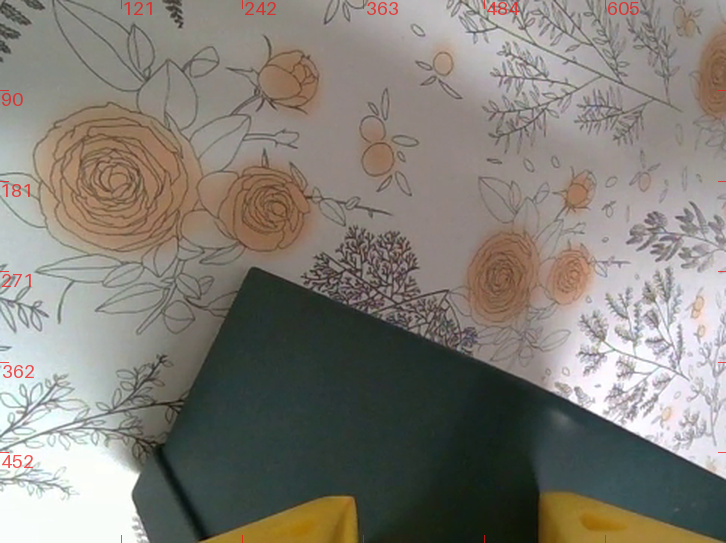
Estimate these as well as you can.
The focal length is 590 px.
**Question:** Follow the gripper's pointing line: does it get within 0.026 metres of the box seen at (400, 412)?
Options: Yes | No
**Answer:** Yes

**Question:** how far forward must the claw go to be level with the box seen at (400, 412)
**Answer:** 0.017 metres.

